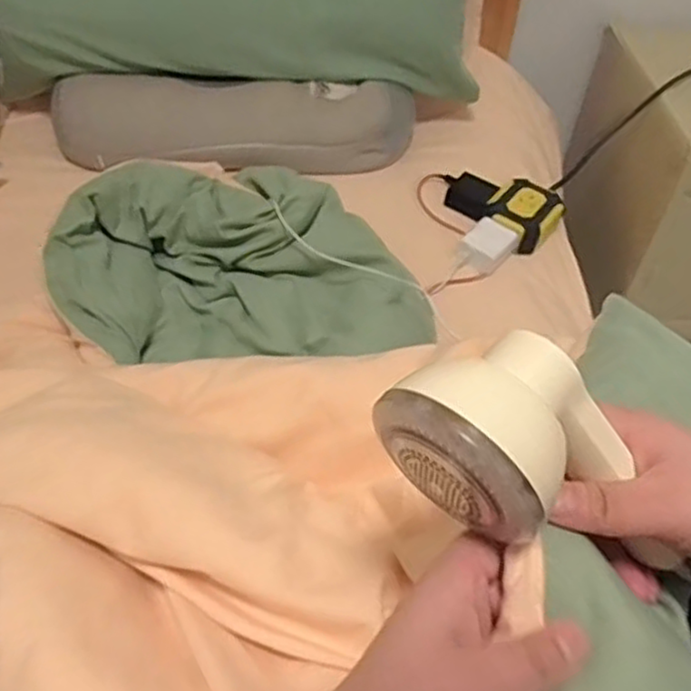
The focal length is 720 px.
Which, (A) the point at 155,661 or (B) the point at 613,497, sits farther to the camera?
(A) the point at 155,661

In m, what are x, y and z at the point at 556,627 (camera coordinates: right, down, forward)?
(0.084, 0.112, 0.285)

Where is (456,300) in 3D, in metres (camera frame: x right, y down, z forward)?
(0.127, -0.051, 0.819)

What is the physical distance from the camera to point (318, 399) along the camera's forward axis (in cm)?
58.5

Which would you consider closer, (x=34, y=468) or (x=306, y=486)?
(x=34, y=468)

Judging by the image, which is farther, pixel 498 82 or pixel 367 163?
pixel 498 82

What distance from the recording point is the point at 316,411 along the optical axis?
58.0 cm

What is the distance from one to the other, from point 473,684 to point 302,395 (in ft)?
1.13

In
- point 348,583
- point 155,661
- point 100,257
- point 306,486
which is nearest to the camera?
point 155,661

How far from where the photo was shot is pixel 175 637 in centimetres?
38.1

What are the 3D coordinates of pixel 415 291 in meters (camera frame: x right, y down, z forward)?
(0.074, -0.057, 0.758)

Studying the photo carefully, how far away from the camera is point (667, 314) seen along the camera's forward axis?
4.180 feet

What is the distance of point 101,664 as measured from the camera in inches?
13.81

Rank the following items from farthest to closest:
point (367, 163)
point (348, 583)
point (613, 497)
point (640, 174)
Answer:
point (640, 174) > point (367, 163) > point (348, 583) > point (613, 497)

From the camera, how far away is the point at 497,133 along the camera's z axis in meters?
1.07

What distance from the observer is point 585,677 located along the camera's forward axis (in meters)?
0.27

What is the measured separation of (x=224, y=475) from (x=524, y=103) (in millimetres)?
904

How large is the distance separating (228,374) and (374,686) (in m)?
0.37

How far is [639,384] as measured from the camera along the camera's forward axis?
0.41 m

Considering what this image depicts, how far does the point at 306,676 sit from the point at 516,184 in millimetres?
731

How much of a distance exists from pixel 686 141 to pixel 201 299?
30.36 inches

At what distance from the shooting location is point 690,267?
4.027 feet

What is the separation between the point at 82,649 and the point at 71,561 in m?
0.07
